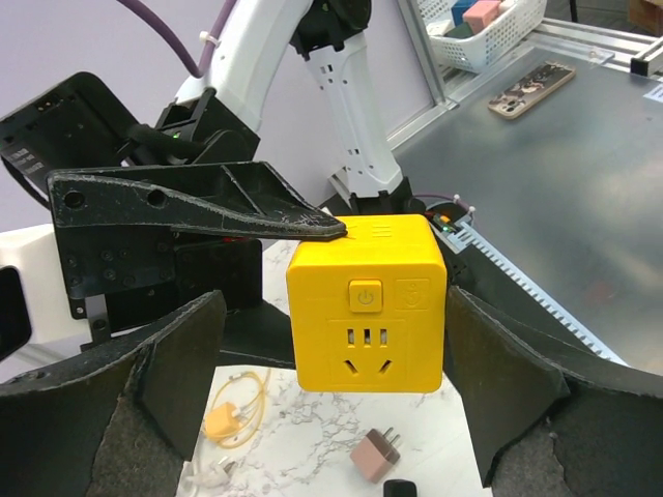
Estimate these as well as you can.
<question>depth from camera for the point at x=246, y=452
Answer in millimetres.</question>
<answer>It's about 580 mm away.</answer>
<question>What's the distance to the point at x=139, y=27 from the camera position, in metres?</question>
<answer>I'd estimate 0.627 m.</answer>
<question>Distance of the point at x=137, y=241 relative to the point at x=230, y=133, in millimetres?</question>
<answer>It's about 130 mm.</answer>
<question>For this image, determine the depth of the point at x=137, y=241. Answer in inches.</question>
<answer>I'd say 7.9 in.</answer>
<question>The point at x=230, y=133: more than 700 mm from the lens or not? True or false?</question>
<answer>False.</answer>
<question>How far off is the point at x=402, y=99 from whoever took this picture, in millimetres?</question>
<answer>851 mm or so.</answer>
